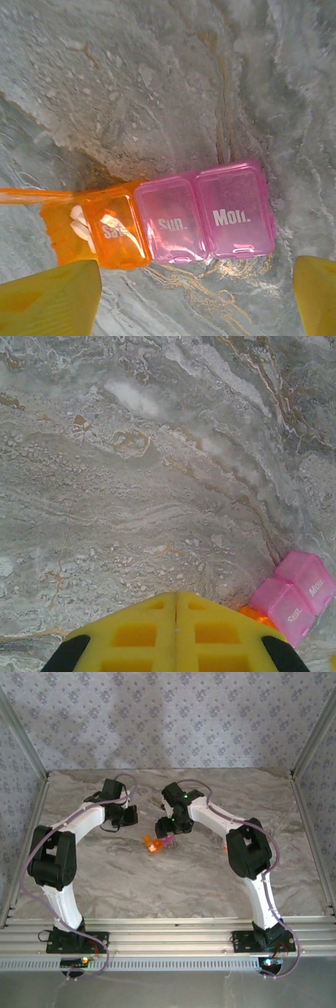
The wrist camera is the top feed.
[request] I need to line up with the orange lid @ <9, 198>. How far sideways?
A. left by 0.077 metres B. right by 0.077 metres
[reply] A
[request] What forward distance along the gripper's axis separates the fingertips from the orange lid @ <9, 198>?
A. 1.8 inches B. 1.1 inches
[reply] B
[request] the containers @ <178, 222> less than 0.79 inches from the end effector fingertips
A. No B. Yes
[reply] A
